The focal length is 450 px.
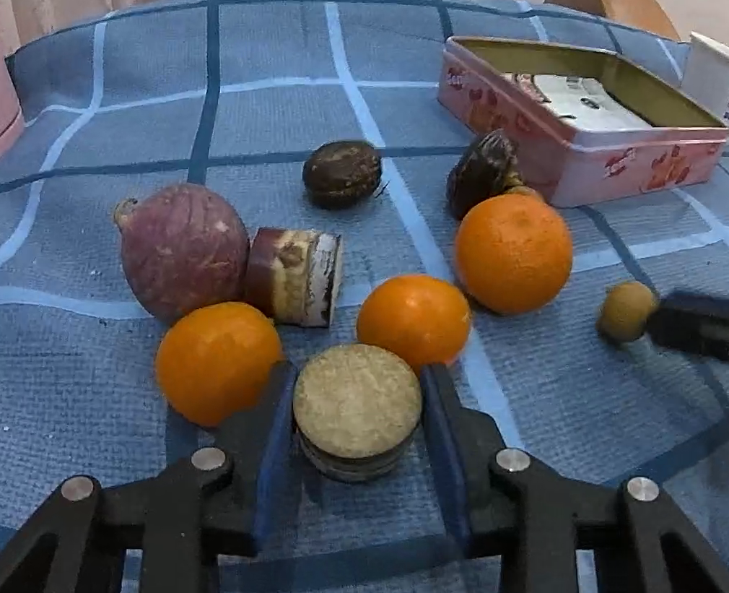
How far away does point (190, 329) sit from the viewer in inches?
4.83

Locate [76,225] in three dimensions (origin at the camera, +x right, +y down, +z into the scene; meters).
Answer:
(-0.145, -0.033, 0.188)

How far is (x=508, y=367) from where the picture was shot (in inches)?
6.13

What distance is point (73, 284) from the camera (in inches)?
6.45

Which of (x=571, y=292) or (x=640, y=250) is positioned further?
(x=640, y=250)

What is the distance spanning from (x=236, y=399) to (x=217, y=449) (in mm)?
39

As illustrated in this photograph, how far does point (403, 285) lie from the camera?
13.9cm

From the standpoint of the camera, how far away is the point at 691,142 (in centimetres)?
22.6

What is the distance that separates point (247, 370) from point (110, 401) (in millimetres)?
57

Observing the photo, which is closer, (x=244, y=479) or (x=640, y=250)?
(x=244, y=479)

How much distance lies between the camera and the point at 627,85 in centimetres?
33.0

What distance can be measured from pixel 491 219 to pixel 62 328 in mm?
173

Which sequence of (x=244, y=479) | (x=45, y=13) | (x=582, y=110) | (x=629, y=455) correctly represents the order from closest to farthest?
(x=244, y=479) < (x=629, y=455) < (x=582, y=110) < (x=45, y=13)

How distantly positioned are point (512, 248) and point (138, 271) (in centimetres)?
12.8

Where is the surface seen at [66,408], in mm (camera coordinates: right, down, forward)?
(-104, 42, 128)

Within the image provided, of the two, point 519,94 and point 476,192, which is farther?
point 519,94

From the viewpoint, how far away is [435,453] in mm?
97

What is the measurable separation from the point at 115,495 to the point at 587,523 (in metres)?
0.088

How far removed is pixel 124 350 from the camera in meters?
0.147

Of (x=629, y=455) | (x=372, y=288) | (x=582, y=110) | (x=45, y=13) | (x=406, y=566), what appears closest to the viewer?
(x=406, y=566)

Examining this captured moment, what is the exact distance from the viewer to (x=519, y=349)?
0.161 metres

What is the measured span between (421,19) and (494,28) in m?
0.074

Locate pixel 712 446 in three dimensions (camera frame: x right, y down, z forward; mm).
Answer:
(138, 63, 129)
